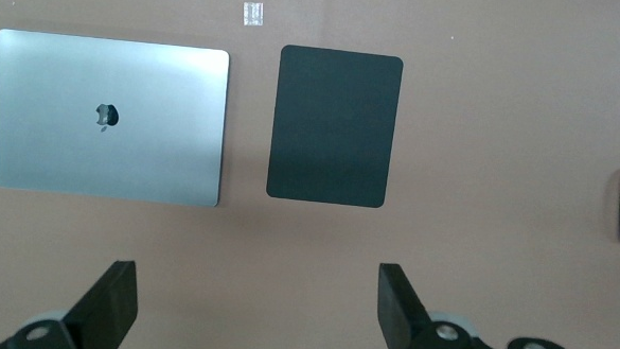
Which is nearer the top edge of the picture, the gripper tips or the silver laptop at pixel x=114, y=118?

the silver laptop at pixel x=114, y=118

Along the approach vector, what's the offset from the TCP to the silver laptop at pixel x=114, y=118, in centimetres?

38.0 centimetres

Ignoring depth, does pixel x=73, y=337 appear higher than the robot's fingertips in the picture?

no

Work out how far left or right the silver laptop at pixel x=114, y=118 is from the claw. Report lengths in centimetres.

21.4 centimetres left

